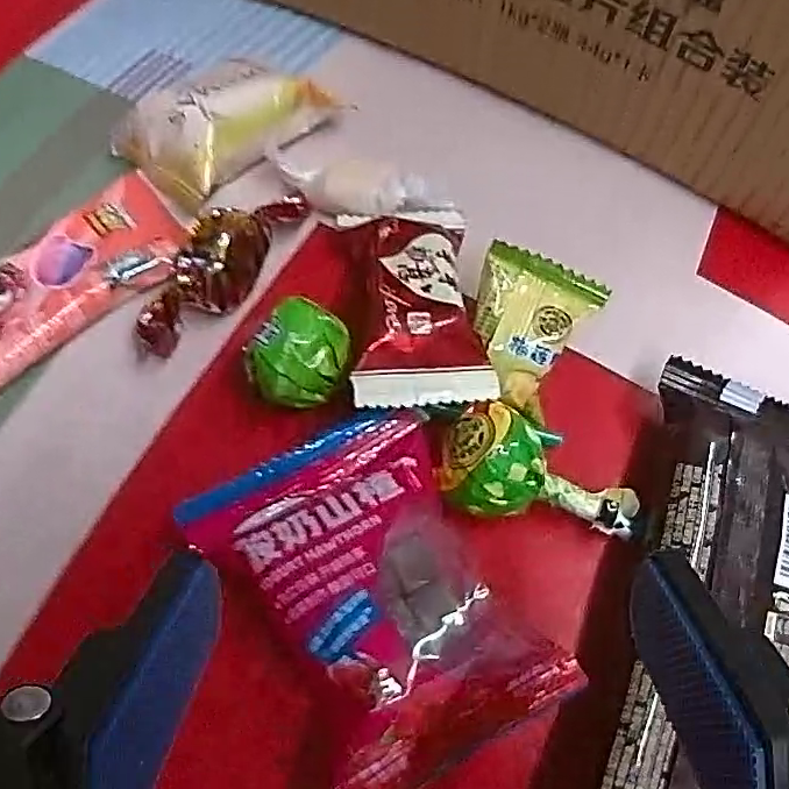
the green ball candy at (296, 357) est. width: 21 millimetres
estimated depth of the green ball candy at (296, 357): 155 millimetres
